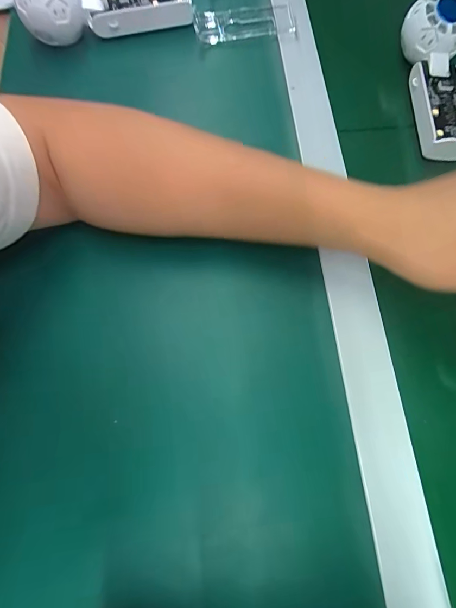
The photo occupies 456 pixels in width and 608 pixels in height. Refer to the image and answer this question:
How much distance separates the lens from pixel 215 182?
261 mm

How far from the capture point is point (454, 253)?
0.217 metres

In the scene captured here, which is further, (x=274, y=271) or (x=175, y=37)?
(x=175, y=37)

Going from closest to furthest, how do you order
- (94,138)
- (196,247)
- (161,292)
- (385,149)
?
(94,138)
(196,247)
(161,292)
(385,149)

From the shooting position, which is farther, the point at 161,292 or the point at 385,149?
the point at 385,149

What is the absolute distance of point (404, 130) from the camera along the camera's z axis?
1.255 ft

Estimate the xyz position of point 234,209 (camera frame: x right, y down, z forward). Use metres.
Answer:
(0.005, -0.070, 0.273)

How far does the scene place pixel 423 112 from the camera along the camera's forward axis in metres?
0.346

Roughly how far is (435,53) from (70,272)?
40.8 centimetres

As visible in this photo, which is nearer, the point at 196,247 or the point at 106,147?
the point at 106,147

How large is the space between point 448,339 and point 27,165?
34.6cm

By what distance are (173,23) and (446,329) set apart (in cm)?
42.0

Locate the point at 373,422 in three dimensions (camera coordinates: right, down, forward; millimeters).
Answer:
(129, 104, 316)

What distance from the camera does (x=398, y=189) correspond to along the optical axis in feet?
0.816

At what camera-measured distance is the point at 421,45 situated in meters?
0.360

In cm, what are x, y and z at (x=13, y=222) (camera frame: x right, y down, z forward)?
(-14.7, -5.6, 26.5)

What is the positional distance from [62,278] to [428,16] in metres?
0.424

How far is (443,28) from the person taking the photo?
0.348 m

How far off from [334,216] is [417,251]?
5.7 centimetres

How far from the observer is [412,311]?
1.029 feet

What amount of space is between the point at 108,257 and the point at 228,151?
13.9cm

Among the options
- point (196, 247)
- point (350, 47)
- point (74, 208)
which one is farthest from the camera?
point (350, 47)

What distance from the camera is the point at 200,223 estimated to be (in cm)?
29.1
